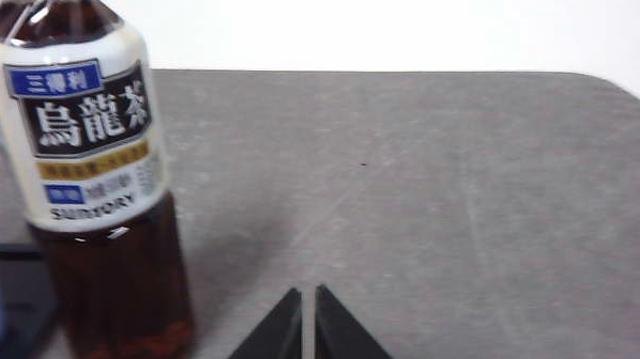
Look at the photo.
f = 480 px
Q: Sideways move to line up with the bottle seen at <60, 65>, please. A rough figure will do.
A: I'd say 8 centimeters left.
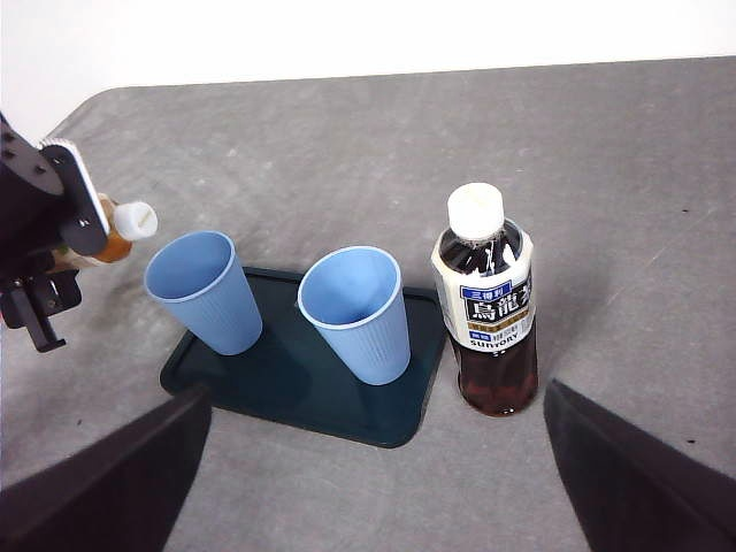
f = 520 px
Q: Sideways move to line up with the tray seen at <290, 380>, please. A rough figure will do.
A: I'd say 8 centimeters left.
